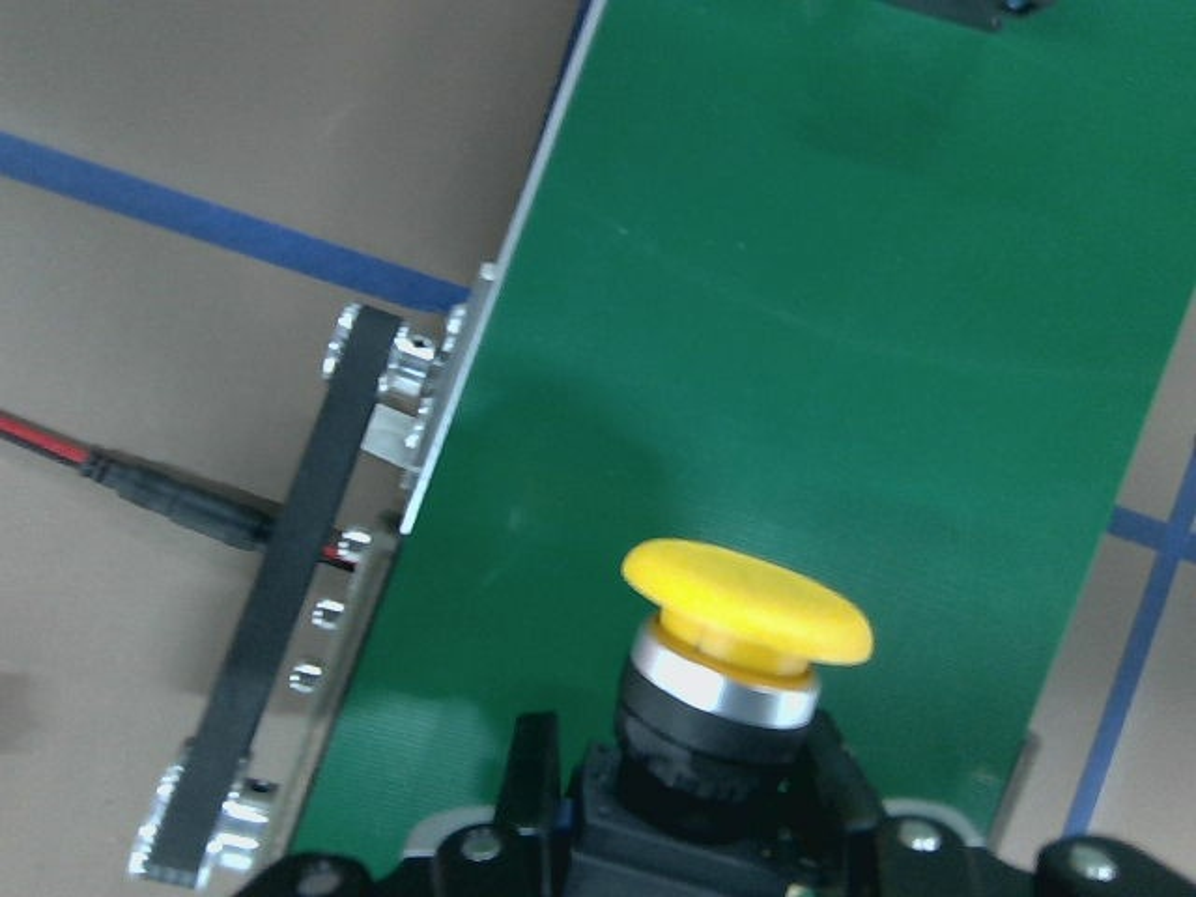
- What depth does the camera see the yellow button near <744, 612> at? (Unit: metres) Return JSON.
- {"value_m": 0.126}
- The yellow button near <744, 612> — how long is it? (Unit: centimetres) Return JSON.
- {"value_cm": 4.0}
